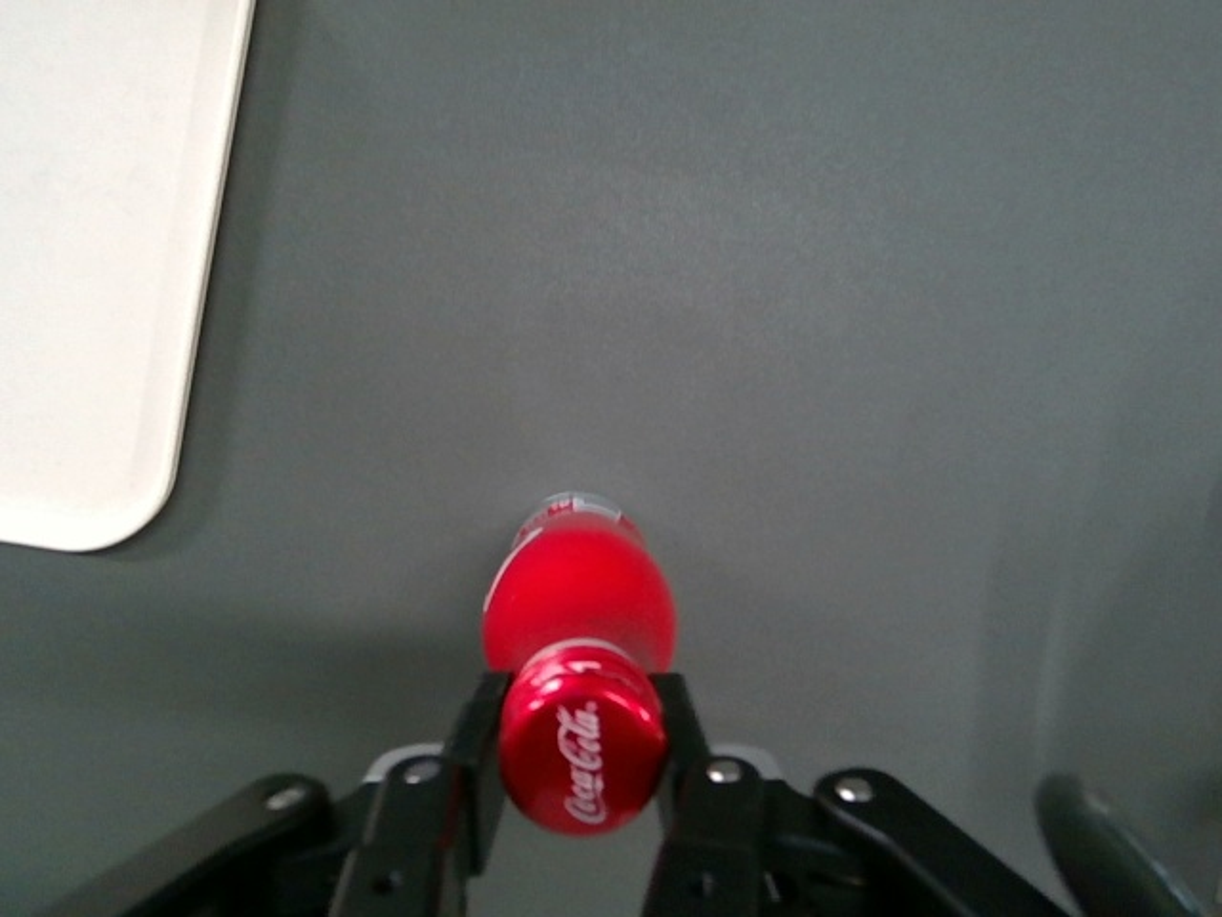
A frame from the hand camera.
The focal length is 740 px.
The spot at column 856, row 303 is 0 mm above the work surface.
